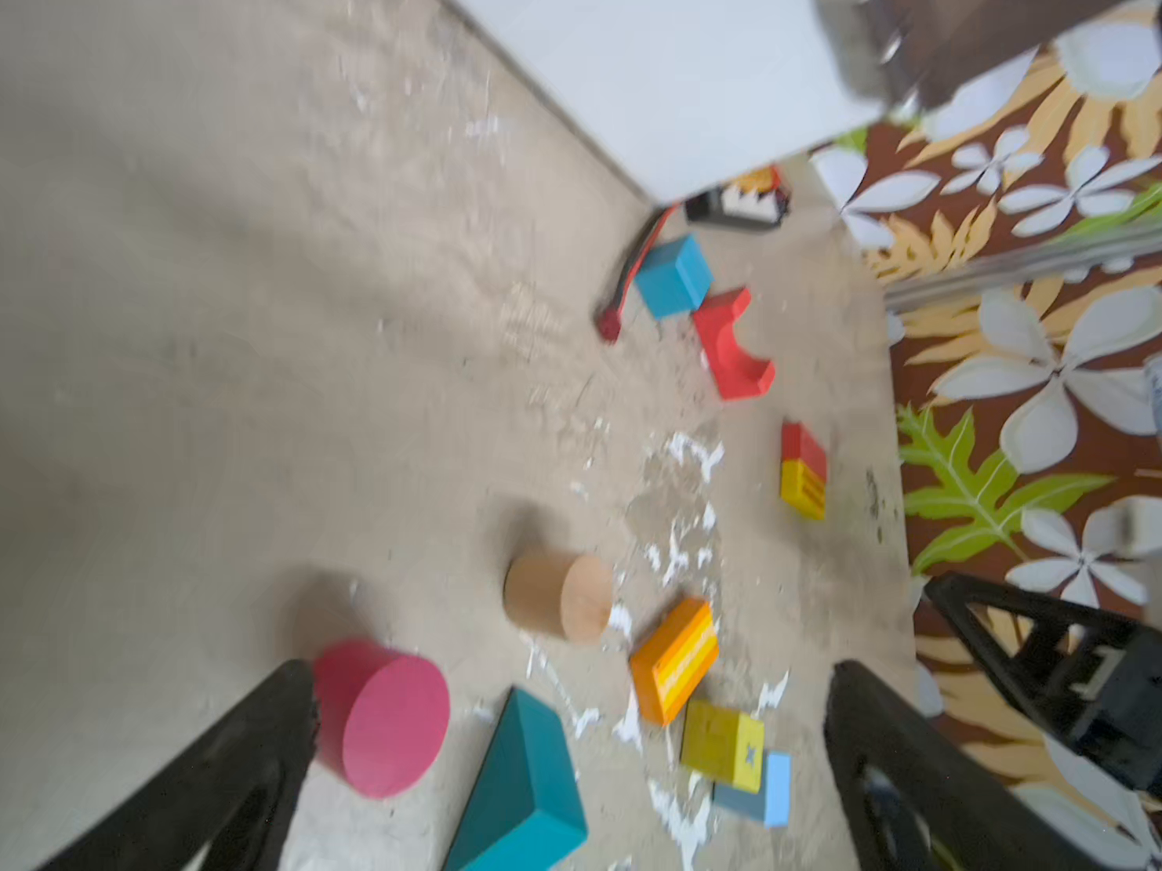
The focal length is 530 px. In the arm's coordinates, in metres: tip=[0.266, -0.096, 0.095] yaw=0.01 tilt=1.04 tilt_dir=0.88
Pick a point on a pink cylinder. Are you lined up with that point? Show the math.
Pink cylinder: at (383, 716)
Where the gripper would land if lowered vertically: (390, 655)
Offset right in the picture ≈ -0.001 m
Offset up in the picture ≈ -0.013 m
Picture right, in the arm's axes = (cos(yaw), sin(yaw)) = (cos(0.01), sin(0.01)) = (1.000, 0.010)
Picture up, in the arm's axes = (-sin(yaw), cos(yaw)) = (-0.010, 1.000)
Move = offset right · picture right + offset up · picture up = -0.001 · (1.000, 0.010) + (-0.013) · (-0.010, 1.000) = (-0.001, -0.013) m
New position = tip + move = (0.266, -0.096) + (-0.001, -0.013) = (0.265, -0.109) m
Distance to move = √((-0.001)² + (-0.013)²) = 0.013 m
Lined up (within 0.02 m)? 0.013 < 0.02, so yes
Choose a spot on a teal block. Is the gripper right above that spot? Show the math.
Teal block: at (522, 785)
Where the gripper would land if lowered vertically: (390, 655)
Offset right in the picture ≈ 0.055 m
Offset up in the picture ≈ -0.045 m
Picture right, in the arm's axes = (cos(yaw), sin(yaw)) = (cos(0.01), sin(0.01)) = (1.000, 0.010)
Picture up, in the arm's axes = (-sin(yaw), cos(yaw)) = (-0.010, 1.000)
Move = offset right · picture right + offset up · picture up = 0.055 · (1.000, 0.010) + (-0.045) · (-0.010, 1.000) = (0.055, -0.044) m
New position = tip + move = (0.266, -0.096) + (0.055, -0.044) = (0.321, -0.140) m
Distance to move = √(0.055² + (-0.044)²) = 0.070 m
Lined up (within 0.02 m)? 0.070 ≥ 0.02, so no
